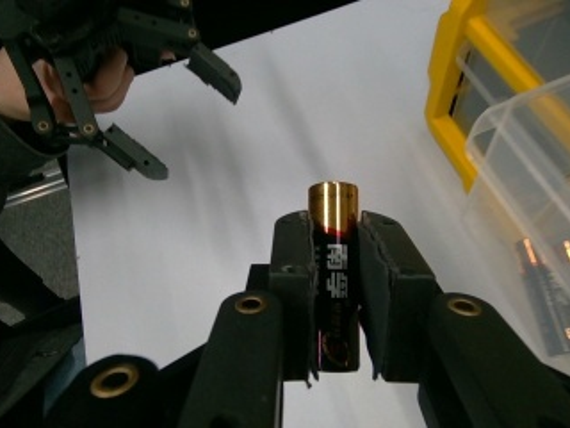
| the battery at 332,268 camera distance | 92 mm |
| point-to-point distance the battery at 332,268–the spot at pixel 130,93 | 416 mm |
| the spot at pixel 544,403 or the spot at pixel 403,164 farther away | the spot at pixel 403,164 |
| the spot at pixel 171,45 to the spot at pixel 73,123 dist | 77 mm |
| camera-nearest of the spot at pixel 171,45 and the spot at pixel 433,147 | the spot at pixel 171,45 |
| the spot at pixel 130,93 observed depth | 436 mm |
